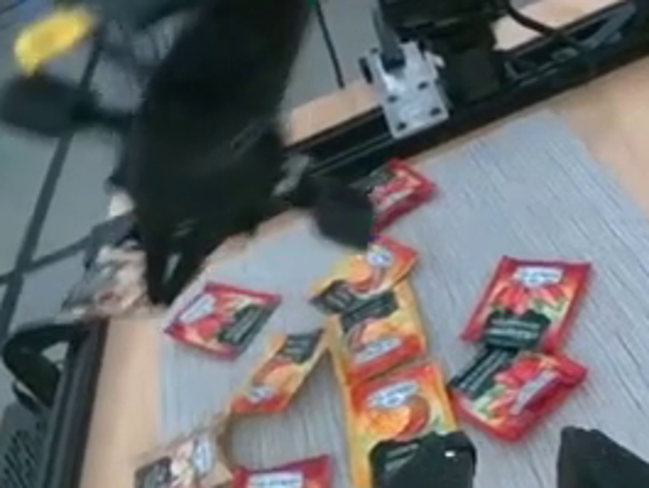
Is the distance from the camera to pixel x=175, y=256 greater than the distance to pixel x=25, y=268? -> no
Which is the more faraway one, pixel x=608, y=322 or pixel x=79, y=486? -> pixel x=79, y=486
Report the depth value at pixel x=60, y=84. [cm] -> 37.6
Find the depth of pixel x=456, y=403. [cm] -> 45.4
Work out how far pixel x=635, y=332 is from the camera's viewpoint. [cm] -> 43.4
